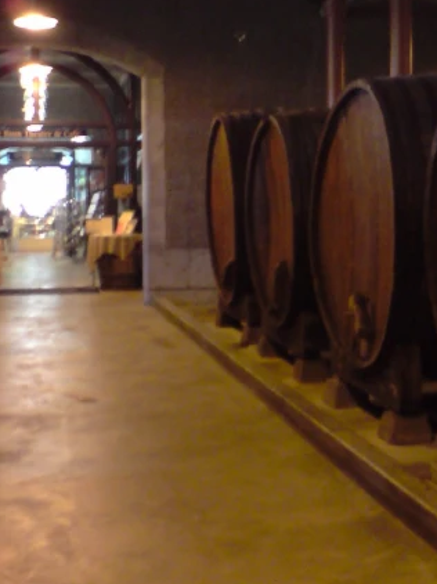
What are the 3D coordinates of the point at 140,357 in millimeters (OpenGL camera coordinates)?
(-555, -464, -6940)

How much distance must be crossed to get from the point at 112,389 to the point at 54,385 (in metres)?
0.39

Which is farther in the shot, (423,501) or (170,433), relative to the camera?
(170,433)

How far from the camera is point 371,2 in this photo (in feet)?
35.1

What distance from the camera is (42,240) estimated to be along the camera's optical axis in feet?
86.9

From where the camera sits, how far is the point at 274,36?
1057 cm

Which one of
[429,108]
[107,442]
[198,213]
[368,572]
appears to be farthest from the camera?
[198,213]

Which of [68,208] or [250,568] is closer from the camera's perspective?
[250,568]

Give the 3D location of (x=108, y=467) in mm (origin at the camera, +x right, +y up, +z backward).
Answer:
(-467, -742, -4191)

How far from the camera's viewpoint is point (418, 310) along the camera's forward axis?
149 inches

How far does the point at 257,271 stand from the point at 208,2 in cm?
551

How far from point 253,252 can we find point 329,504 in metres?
2.48

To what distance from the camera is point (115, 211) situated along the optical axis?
54.7ft

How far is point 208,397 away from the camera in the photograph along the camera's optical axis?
5.59 metres

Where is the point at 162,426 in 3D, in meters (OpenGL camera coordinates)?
(-0.28, -0.67, -4.91)

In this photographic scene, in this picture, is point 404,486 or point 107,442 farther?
point 107,442

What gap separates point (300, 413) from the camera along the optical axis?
470 centimetres

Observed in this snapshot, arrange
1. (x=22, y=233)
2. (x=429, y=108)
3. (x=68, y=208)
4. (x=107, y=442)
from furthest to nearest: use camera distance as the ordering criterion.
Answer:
(x=22, y=233) > (x=68, y=208) > (x=107, y=442) > (x=429, y=108)

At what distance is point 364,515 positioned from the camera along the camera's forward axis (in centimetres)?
354

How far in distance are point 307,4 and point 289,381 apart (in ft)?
21.1

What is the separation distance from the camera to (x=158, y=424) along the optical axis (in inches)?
196

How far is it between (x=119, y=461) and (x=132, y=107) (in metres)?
12.7

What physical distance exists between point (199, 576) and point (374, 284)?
151cm
